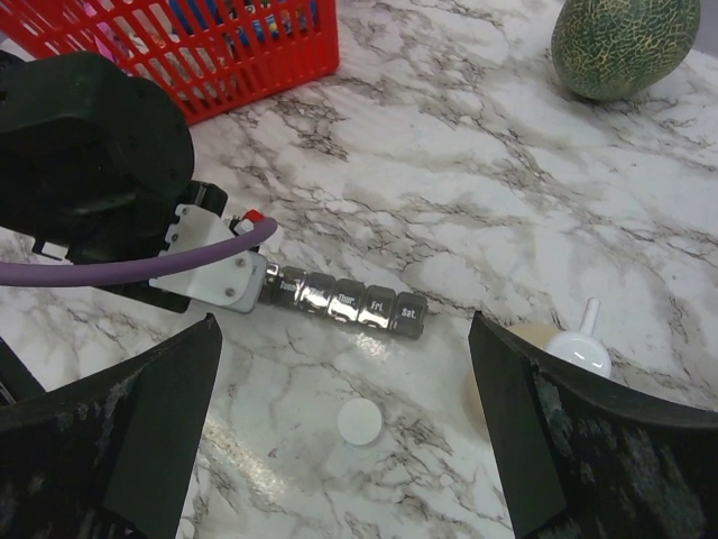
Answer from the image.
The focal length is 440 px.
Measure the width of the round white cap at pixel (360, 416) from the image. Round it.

4 cm.

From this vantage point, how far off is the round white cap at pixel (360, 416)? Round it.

38 cm.

